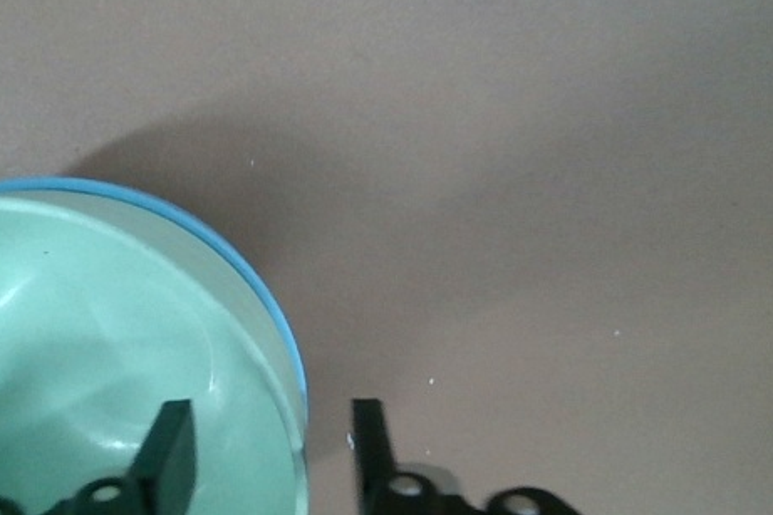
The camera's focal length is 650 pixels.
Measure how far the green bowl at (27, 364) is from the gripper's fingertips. The green bowl at (27, 364) is located 0.092 m from the end effector's fingertips.
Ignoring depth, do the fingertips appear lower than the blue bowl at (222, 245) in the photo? Yep.
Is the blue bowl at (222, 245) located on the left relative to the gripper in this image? Yep.
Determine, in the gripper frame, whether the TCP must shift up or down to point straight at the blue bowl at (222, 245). To aim directly at the blue bowl at (222, 245), the end effector must shift, in its own frame, up.
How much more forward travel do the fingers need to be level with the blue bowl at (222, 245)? Only counting the approach direction, the blue bowl at (222, 245) is forward of the fingertip plane by 0.015 m.
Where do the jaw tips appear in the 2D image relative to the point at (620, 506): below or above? The jaw tips appear above the point at (620, 506) in the 2D image.
